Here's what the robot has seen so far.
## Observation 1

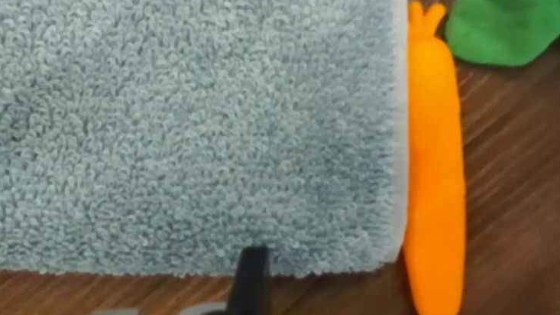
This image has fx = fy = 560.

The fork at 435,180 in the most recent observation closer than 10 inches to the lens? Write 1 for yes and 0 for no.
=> 1
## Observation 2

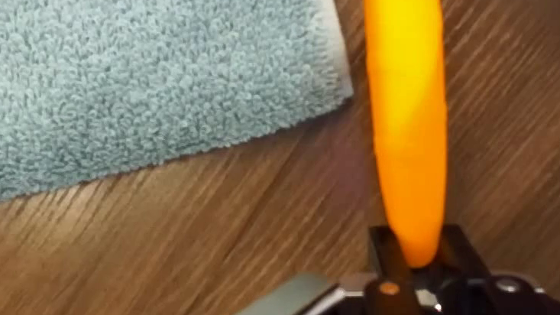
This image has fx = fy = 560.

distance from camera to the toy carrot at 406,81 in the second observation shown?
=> Looks like 6.1 inches.
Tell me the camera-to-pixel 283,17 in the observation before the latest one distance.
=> 6.4 inches or so.
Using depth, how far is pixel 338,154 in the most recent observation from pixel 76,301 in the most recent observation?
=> Estimated: 4.2 inches.
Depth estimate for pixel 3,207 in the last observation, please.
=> Depth: 8.0 inches.
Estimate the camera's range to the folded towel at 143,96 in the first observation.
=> The depth is 6.4 inches.
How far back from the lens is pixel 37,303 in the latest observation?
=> Looks like 8.0 inches.
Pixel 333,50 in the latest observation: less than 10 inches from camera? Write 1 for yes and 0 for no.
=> 1
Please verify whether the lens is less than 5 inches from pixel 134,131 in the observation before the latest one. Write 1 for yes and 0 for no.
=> 0
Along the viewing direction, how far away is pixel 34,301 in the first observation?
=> It's about 7.2 inches away.
